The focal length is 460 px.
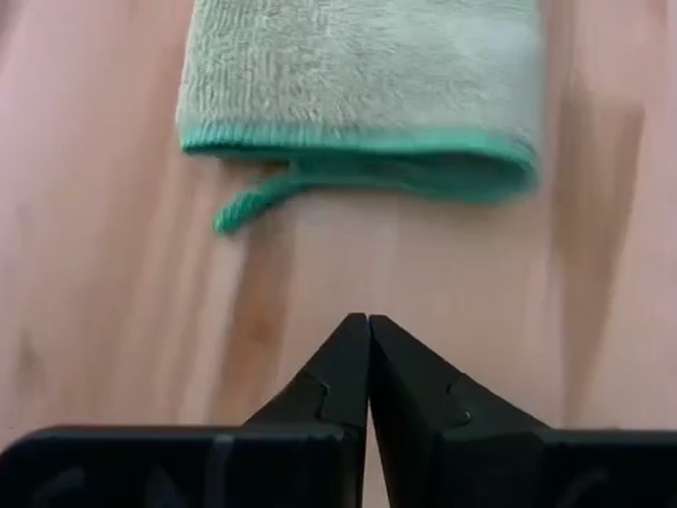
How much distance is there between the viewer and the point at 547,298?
144 millimetres

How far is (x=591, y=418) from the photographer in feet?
0.456

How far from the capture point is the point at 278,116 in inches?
4.85

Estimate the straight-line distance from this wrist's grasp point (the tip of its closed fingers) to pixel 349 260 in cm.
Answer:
3.5

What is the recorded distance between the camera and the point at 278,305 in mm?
134

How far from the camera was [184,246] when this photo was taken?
0.134 meters

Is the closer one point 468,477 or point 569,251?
point 468,477

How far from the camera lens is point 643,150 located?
159 millimetres

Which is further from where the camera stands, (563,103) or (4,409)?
(563,103)

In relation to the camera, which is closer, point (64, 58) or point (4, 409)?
point (4, 409)

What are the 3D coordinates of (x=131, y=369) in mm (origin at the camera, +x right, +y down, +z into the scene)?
(-58, 32, 126)

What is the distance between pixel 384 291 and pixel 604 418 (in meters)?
0.078

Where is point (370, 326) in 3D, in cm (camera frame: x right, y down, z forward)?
(0.7, 1.5, 9.5)

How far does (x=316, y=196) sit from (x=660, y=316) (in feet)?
0.386

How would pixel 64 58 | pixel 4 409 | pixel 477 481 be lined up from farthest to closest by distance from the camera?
pixel 64 58
pixel 4 409
pixel 477 481

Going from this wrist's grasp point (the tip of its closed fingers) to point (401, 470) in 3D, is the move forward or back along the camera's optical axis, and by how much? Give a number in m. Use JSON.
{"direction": "back", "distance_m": 0.035}

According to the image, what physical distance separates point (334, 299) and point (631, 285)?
0.319 ft

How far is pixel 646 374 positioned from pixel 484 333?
54 mm

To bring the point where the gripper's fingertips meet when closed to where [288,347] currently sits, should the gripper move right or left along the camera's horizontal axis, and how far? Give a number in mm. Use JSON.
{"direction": "left", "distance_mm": 23}

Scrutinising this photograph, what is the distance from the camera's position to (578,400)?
139mm

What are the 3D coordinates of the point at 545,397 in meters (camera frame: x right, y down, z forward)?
(0.063, 0.044, 0.138)

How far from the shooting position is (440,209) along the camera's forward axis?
146 millimetres

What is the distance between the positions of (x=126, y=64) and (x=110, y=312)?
7.8 cm

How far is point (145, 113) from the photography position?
141 millimetres

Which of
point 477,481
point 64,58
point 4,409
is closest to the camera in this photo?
point 477,481

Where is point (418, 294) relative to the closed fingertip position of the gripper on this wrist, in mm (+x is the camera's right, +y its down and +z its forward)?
(15, -8, 30)
